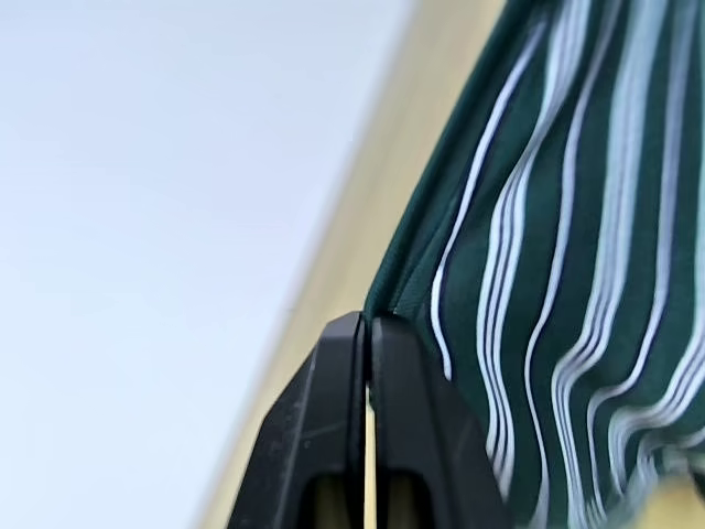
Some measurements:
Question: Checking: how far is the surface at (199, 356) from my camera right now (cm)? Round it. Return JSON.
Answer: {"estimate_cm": 62}

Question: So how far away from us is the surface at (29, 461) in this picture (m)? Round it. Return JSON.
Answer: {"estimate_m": 0.52}

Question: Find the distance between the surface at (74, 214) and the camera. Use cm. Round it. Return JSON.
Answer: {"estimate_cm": 49}

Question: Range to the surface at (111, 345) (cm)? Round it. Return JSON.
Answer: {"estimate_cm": 55}

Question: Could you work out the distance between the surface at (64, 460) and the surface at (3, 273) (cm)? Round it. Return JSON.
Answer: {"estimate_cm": 32}

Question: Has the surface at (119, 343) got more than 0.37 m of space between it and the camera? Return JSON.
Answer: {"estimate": true}

